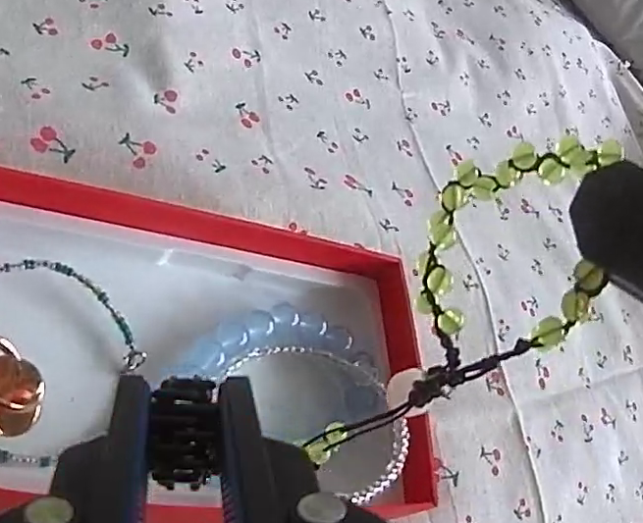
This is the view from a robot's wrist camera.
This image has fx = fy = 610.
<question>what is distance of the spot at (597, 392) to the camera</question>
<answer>349 mm</answer>
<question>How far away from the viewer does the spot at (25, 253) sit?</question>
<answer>161 mm</answer>
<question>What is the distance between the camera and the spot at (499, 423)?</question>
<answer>287 mm</answer>
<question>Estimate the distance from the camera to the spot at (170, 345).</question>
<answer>177 mm</answer>
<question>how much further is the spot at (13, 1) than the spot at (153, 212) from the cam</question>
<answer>63 mm</answer>
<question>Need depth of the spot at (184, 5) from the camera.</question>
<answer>291 mm</answer>
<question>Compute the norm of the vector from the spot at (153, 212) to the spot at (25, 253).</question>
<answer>41 mm</answer>
